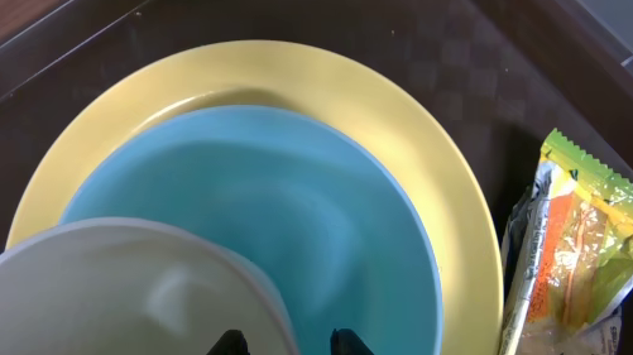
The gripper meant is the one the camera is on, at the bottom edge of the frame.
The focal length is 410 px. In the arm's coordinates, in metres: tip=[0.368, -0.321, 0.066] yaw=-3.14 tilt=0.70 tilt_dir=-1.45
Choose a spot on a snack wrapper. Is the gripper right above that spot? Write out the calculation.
Snack wrapper: at (590, 229)
Going straight down, the gripper lands at: (296, 334)
Error right in the image ≈ 0.104 m
Error up in the image ≈ 0.038 m
Image right, in the arm's axes = (cos(yaw), sin(yaw)) = (cos(-3.14), sin(-3.14)) = (-1.000, -0.002)
Image up, in the arm's axes = (-sin(yaw), cos(yaw)) = (0.002, -1.000)
Move = error right × image right + error up × image up = 0.104 × (-1.000, -0.002) + 0.038 × (0.002, -1.000) = (-0.104, -0.038) m
New position = tip + move = (0.368, -0.321) + (-0.104, -0.038) = (0.264, -0.359) m
Distance to move = √((-0.104)² + (-0.038)²) = 0.111 m
Lined up (within 0.02 m)? 0.111 ≥ 0.02, so no
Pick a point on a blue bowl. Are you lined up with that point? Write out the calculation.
Blue bowl: at (248, 174)
Going straight down, the gripper lands at: (296, 334)
Error right in the image ≈ -0.017 m
Error up in the image ≈ 0.057 m
Image right, in the arm's axes = (cos(yaw), sin(yaw)) = (cos(-3.14), sin(-3.14)) = (-1.000, -0.002)
Image up, in the arm's axes = (-sin(yaw), cos(yaw)) = (0.002, -1.000)
Move = error right × image right + error up × image up = -0.017 × (-1.000, -0.002) + 0.057 × (0.002, -1.000) = (0.017, -0.057) m
New position = tip + move = (0.368, -0.321) + (0.017, -0.057) = (0.385, -0.378) m
Distance to move = √(0.017² + (-0.057)²) = 0.059 m
Lined up (within 0.02 m)? 0.059 ≥ 0.02, so no
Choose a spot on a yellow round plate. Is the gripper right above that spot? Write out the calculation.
Yellow round plate: at (293, 77)
Going straight down, the gripper lands at: (296, 334)
Error right in the image ≈ -0.001 m
Error up in the image ≈ 0.101 m
Image right, in the arm's axes = (cos(yaw), sin(yaw)) = (cos(-3.14), sin(-3.14)) = (-1.000, -0.002)
Image up, in the arm's axes = (-sin(yaw), cos(yaw)) = (0.002, -1.000)
Move = error right × image right + error up × image up = -0.001 × (-1.000, -0.002) + 0.101 × (0.002, -1.000) = (0.001, -0.101) m
New position = tip + move = (0.368, -0.321) + (0.001, -0.101) = (0.369, -0.422) m
Distance to move = √(0.001² + (-0.101)²) = 0.101 m
Lined up (within 0.02 m)? 0.101 ≥ 0.02, so no
